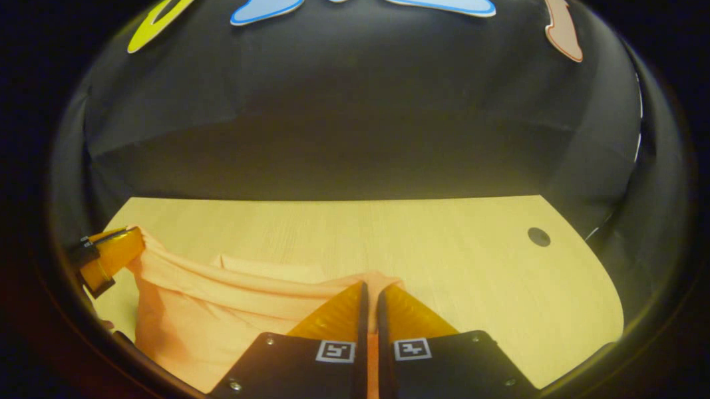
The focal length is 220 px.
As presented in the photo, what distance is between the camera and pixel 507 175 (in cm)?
34.3

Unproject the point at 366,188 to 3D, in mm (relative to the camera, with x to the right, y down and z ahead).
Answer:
(20, -21, 363)

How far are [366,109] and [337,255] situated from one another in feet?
0.739

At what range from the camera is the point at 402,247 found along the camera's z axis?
29.1cm

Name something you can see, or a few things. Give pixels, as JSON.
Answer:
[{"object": "shirt", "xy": [209, 322]}]

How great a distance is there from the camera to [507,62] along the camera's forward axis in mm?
181

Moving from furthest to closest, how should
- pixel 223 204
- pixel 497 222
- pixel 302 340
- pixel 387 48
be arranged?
pixel 223 204 > pixel 497 222 > pixel 387 48 > pixel 302 340

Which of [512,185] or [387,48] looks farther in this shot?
[512,185]

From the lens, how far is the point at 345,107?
0.834 feet

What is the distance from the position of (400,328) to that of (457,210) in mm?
327

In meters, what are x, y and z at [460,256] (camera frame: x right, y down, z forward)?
(0.151, 0.094, 0.268)

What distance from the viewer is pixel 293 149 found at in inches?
11.80

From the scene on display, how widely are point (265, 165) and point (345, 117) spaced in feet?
0.512

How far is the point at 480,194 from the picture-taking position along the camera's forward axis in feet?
1.253

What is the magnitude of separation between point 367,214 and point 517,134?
12.41 inches

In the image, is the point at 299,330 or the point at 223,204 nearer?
the point at 299,330

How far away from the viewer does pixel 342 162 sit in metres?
0.320

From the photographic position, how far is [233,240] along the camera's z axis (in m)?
0.290
